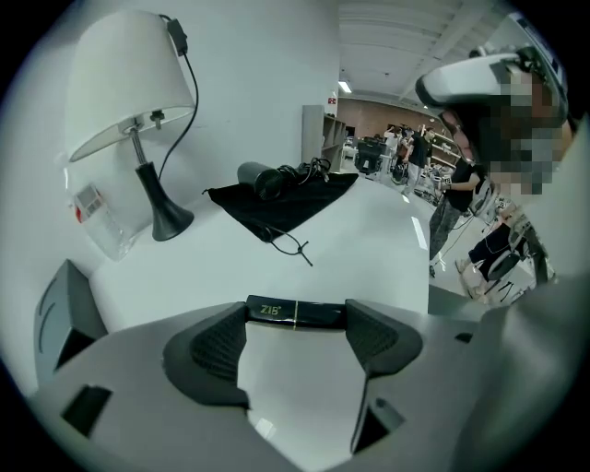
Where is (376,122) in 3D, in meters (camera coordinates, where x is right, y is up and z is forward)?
(2.617, 3.696, 3.330)

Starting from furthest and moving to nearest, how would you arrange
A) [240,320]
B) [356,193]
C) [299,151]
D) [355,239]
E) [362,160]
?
[362,160], [299,151], [356,193], [355,239], [240,320]

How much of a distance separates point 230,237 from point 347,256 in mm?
186

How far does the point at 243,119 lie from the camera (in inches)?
15.23

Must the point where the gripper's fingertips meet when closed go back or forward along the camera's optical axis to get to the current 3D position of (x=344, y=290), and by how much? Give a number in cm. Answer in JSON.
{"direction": "forward", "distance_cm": 4.4}

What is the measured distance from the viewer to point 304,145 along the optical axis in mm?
806

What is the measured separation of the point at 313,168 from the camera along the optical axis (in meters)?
0.36

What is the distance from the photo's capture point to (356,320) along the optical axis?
0.07 m

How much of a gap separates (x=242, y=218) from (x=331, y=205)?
0.19 meters

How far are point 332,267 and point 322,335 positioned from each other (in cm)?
8.5

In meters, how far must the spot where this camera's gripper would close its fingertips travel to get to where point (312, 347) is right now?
0.05

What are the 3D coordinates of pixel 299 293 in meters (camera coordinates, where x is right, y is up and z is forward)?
(0.005, -0.065, 0.152)

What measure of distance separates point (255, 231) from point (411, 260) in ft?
0.85

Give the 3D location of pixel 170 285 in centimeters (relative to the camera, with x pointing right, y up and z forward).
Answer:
(-17.2, -6.7, 14.7)

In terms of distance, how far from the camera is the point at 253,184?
260 mm

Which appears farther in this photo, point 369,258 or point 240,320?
point 369,258

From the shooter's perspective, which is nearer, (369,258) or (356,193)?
(369,258)

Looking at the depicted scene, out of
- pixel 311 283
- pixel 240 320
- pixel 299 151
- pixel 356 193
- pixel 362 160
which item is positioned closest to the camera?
pixel 240 320

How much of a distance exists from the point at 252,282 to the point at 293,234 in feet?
0.33

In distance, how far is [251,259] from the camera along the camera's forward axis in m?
0.19

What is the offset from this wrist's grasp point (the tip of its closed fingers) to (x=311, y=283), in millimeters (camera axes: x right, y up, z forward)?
(11, -3, 52)

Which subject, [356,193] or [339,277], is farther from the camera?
[356,193]

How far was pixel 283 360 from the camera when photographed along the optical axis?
0.334 ft

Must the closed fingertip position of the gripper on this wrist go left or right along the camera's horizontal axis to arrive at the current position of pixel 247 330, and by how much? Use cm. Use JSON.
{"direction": "left", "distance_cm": 5.6}

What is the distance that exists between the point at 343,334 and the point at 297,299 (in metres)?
0.06

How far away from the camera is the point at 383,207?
0.975 feet

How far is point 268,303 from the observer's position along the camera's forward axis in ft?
0.28
